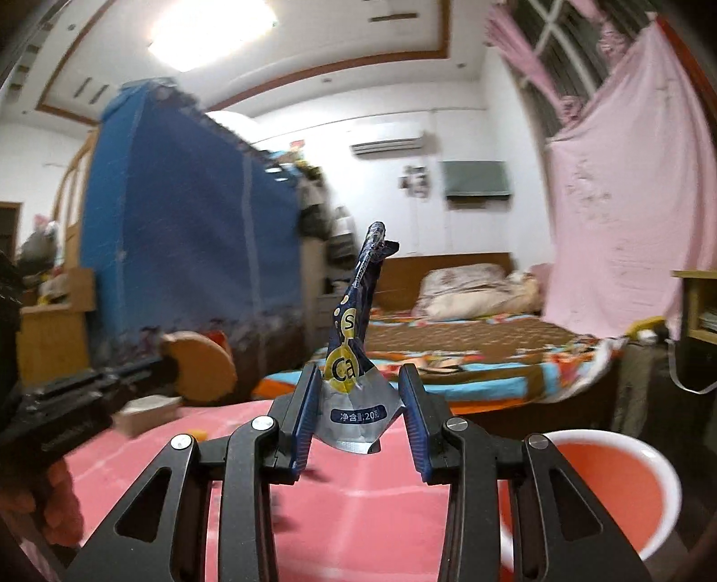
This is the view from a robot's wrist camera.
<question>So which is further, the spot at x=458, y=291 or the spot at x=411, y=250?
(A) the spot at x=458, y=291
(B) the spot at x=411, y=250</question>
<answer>B</answer>
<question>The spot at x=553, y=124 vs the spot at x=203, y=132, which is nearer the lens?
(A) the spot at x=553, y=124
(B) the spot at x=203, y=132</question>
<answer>B</answer>
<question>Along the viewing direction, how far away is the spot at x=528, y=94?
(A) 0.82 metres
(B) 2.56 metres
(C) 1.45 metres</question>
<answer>C</answer>
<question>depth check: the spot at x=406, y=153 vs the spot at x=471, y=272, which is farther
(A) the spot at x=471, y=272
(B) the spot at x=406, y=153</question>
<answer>B</answer>
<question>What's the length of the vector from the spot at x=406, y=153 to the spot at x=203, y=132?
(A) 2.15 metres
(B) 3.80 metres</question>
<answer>A</answer>
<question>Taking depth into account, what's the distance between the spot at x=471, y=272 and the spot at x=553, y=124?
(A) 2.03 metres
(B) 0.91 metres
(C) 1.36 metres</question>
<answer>C</answer>
